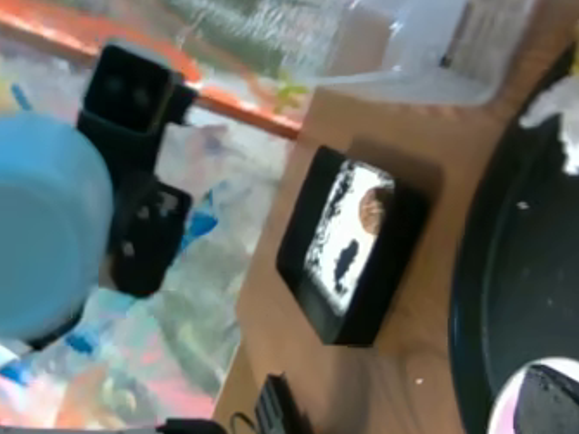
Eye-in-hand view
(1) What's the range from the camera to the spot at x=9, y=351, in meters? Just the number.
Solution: 0.398
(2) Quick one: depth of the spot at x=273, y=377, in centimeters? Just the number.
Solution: 76.8
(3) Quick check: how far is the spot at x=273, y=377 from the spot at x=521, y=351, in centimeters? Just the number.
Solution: 43.7
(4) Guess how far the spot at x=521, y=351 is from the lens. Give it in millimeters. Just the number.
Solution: 389
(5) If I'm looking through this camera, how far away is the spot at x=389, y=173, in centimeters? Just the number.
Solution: 64.7
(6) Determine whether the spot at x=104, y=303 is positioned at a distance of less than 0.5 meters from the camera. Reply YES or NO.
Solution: NO
